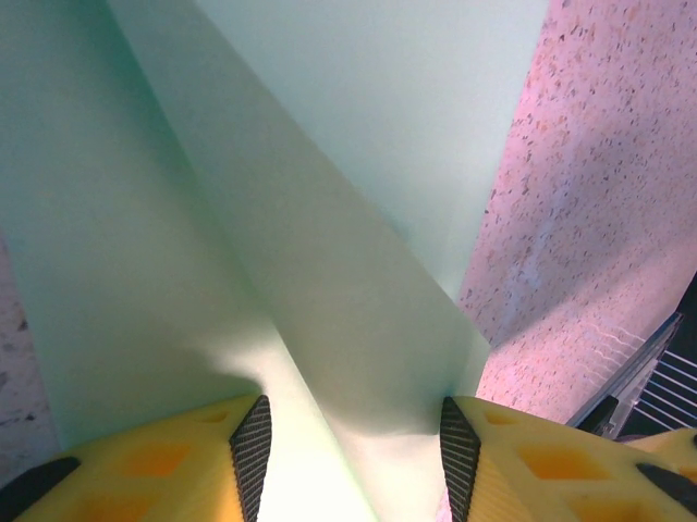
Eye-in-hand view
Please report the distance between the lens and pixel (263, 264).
Somewhere near 0.076 m.

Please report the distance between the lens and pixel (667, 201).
Somewhere near 0.254 m.

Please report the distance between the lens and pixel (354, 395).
Somewhere near 0.108 m.

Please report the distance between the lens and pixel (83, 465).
Somewhere near 0.062 m.

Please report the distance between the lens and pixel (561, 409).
Somewhere near 0.307 m.

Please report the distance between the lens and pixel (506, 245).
Somewhere near 0.138 m.

